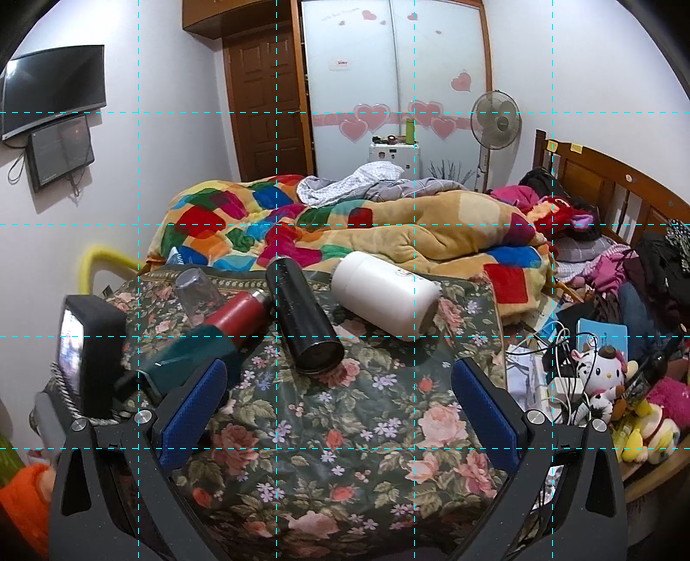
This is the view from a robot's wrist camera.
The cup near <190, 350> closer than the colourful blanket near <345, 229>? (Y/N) Y
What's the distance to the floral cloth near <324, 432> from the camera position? The depth is 25.4 cm.
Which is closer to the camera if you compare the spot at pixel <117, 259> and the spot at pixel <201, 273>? Going with the spot at pixel <201, 273>.
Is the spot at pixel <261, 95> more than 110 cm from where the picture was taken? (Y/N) Y
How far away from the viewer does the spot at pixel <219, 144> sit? It's roughly 231.4 cm from the lens.
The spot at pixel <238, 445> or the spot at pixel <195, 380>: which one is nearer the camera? The closer one is the spot at pixel <195, 380>.
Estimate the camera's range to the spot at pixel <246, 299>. Somewhere near 34.9 cm.
